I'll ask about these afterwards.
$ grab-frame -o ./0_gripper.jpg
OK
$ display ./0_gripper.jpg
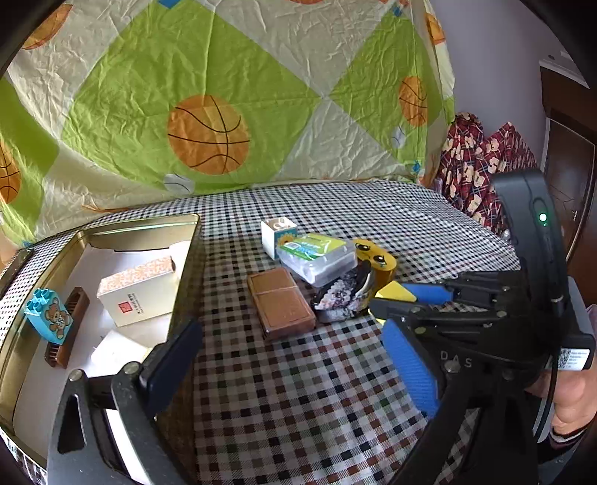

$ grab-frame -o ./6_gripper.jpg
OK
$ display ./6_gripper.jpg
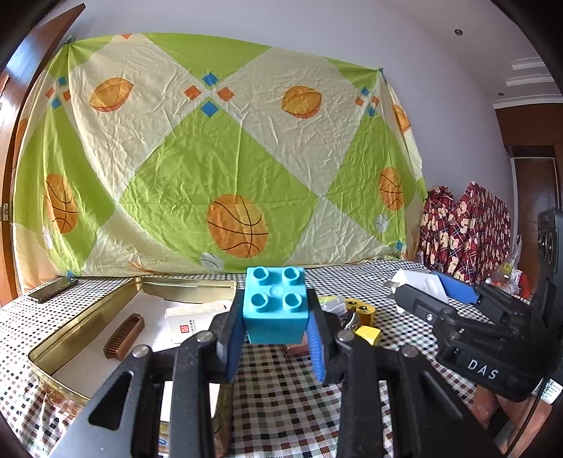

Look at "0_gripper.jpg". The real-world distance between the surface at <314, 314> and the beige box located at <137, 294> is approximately 15.4 centimeters.
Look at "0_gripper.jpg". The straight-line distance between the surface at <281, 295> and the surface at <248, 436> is 12.2 centimeters.
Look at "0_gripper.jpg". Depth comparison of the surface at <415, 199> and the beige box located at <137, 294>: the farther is the surface at <415, 199>.
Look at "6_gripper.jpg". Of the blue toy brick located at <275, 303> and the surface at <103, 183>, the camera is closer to the blue toy brick located at <275, 303>.
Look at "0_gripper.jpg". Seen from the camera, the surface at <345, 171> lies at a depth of 52.0 centimeters.
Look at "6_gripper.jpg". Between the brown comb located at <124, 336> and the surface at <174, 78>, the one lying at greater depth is the surface at <174, 78>.
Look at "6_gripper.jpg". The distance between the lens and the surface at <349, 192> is 62.7 centimeters.
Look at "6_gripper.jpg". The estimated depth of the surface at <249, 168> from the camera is 51.8 centimeters.
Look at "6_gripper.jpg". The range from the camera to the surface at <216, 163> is 48.8 centimeters.
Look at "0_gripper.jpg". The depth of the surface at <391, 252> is 29.8 centimeters.
